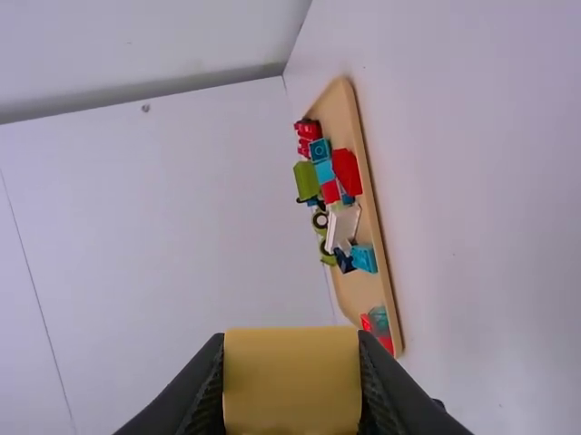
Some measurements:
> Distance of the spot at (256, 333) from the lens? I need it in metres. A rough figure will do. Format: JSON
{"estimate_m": 0.09}
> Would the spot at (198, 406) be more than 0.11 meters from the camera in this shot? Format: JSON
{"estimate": false}
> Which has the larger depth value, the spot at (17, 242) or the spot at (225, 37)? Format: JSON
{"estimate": "spot at (17, 242)"}
